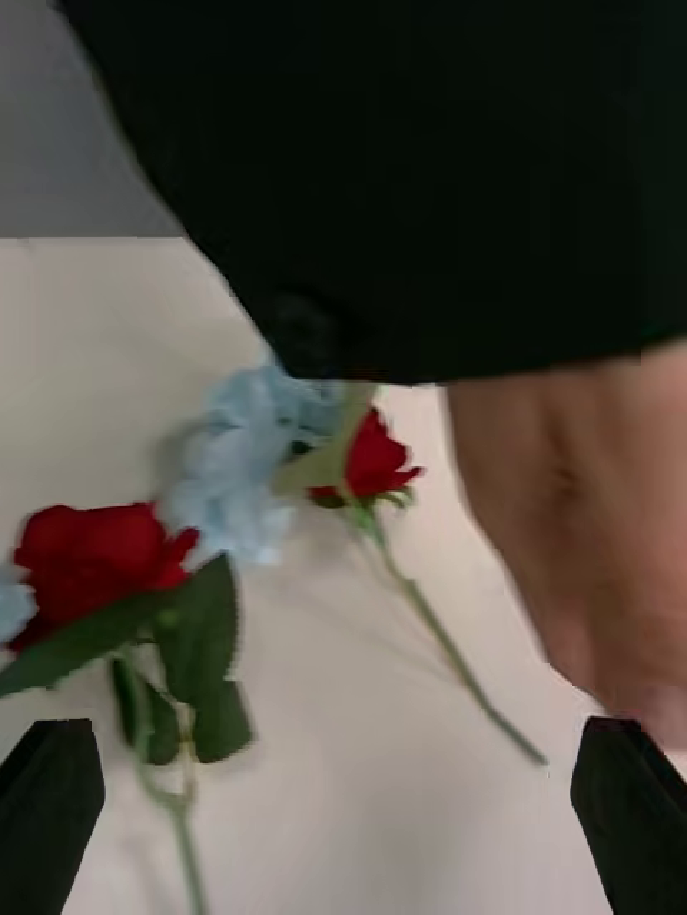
1. Pushing the dark leaf at (222,722) away from the red flower at (70,564): right or left, camera view?
Right.
2. Which way should the wrist shift in the image, left or right, to go from hovering above the dark leaf at (222,722) to hovering above the red flower at (70,564)?
Left.
